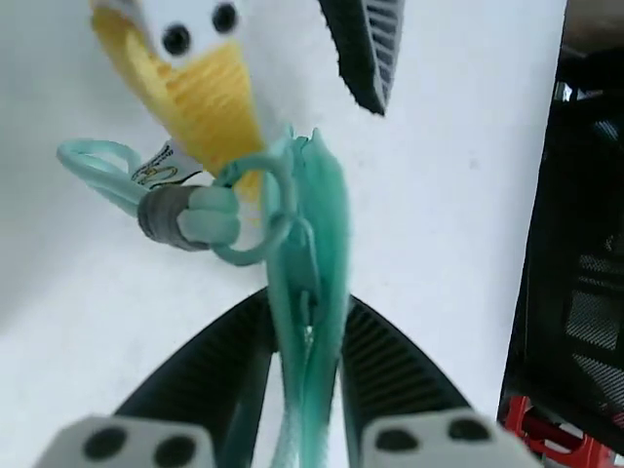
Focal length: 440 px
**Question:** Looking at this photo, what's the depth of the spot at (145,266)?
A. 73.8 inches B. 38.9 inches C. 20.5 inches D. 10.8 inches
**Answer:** D.

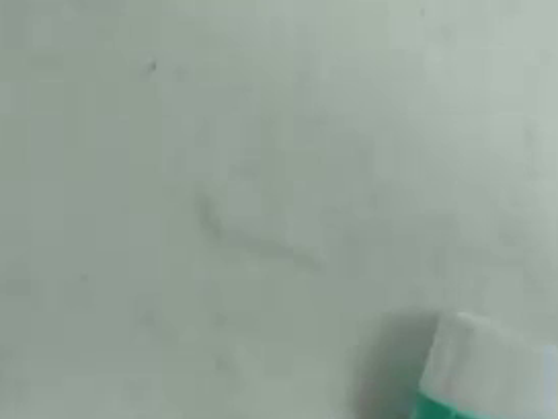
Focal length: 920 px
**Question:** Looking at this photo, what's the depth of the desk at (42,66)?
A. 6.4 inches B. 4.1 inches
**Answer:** A.

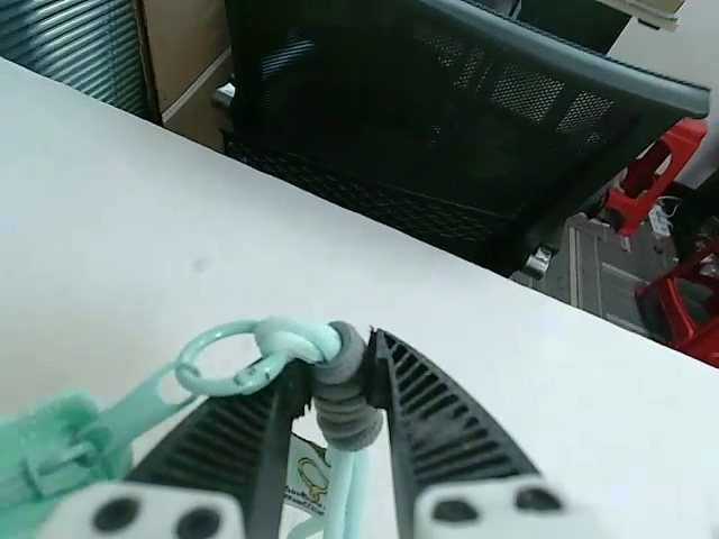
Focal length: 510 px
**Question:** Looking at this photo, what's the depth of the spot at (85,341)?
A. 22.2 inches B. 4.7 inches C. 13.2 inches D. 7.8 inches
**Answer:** C.

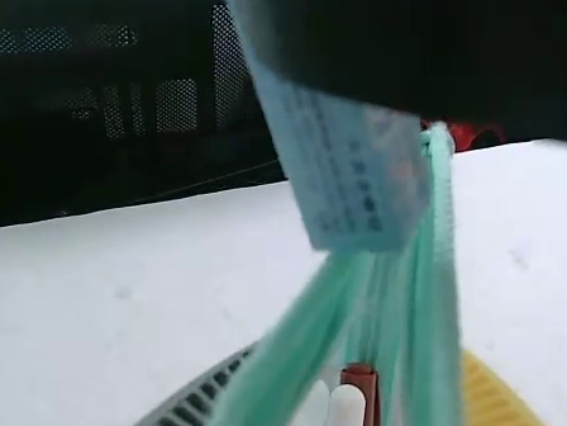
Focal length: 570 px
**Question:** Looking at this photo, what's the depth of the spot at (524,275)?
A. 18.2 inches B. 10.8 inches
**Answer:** A.

